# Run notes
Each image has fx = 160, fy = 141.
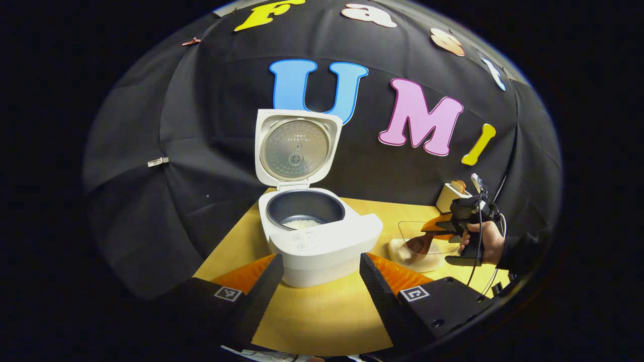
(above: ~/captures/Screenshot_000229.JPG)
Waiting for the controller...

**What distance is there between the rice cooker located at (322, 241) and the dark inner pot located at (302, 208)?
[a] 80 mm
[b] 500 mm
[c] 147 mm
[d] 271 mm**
d

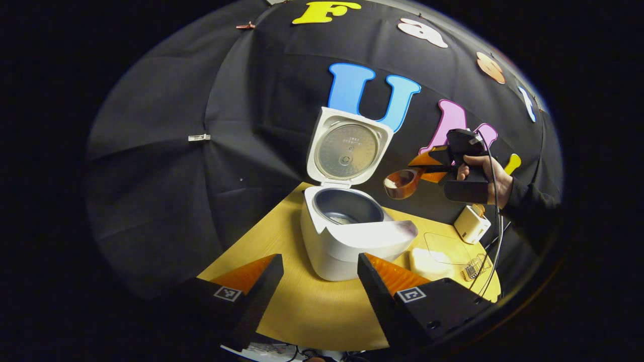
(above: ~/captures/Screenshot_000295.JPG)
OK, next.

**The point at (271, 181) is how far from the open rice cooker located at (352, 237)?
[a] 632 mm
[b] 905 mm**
a

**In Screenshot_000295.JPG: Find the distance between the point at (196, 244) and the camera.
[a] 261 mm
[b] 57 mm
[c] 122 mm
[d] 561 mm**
d

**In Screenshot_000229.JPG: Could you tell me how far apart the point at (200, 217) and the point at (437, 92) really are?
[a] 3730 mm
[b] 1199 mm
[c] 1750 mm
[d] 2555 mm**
b

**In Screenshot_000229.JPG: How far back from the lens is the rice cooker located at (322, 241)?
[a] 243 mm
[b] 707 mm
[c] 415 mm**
a

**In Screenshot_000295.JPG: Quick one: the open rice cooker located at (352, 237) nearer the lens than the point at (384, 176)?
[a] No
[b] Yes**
b

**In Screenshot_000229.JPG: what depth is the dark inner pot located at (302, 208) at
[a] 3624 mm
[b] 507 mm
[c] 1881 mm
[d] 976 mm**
b

